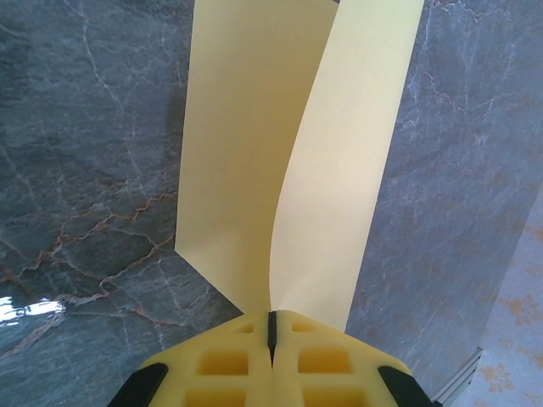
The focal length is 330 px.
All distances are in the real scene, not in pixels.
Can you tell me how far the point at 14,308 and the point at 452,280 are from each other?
0.378m

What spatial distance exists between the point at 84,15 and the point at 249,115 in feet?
0.169

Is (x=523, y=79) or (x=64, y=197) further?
(x=523, y=79)

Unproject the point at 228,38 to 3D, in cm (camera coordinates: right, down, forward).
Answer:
(-1.2, -5.0, 10.0)

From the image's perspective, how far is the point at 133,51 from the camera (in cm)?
8.7

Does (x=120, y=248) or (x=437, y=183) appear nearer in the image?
(x=120, y=248)

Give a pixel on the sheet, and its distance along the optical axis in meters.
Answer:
(254, 153), 0.114 meters

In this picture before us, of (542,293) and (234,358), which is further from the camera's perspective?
(542,293)

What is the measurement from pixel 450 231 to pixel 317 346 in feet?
0.909

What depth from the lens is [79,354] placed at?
10.2 centimetres

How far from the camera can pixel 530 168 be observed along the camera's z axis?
1.436ft

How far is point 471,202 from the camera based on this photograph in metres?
0.312

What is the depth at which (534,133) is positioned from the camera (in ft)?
1.294

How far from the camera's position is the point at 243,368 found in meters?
0.071

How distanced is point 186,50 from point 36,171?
51 mm

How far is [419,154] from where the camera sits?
21.2 cm

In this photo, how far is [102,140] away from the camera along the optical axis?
0.088 metres

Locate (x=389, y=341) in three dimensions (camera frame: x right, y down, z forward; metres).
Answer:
(0.104, 0.116, 0.280)
